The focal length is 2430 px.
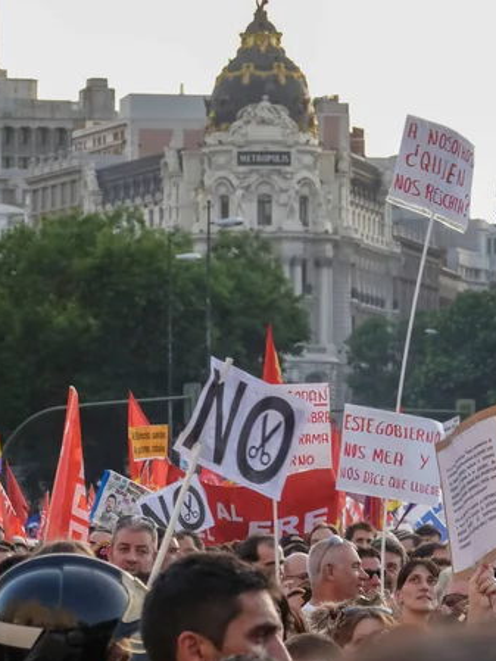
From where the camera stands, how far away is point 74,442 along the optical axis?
17.2m

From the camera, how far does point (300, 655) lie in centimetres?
581

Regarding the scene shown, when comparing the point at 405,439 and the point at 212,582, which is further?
the point at 405,439

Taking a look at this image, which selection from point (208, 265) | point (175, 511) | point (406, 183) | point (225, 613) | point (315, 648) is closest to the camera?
point (225, 613)

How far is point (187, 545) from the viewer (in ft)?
45.7

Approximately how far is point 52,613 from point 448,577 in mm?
5711

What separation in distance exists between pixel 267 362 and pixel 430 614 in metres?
14.5

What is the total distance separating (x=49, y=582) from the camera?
4.93 m

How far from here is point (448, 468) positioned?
34.4 feet

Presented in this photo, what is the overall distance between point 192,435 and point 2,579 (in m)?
7.46

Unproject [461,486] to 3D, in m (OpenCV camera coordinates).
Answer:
(0.91, 0.66, 10.29)

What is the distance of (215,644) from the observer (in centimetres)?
476

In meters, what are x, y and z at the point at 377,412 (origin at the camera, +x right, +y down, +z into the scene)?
(0.93, 0.59, 17.37)

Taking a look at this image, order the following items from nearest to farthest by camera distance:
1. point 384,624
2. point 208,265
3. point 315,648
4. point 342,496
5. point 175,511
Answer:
point 315,648 → point 384,624 → point 175,511 → point 342,496 → point 208,265

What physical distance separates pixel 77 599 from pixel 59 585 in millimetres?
47

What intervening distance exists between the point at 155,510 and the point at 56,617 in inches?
563

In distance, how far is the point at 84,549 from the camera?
23.7 feet

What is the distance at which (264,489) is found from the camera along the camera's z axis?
12.4 metres

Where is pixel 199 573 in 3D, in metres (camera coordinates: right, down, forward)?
(-0.10, 0.49, 4.85)

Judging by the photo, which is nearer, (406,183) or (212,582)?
(212,582)

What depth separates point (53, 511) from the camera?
1526cm

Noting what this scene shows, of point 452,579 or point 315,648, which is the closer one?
point 315,648

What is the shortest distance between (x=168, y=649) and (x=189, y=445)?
830cm
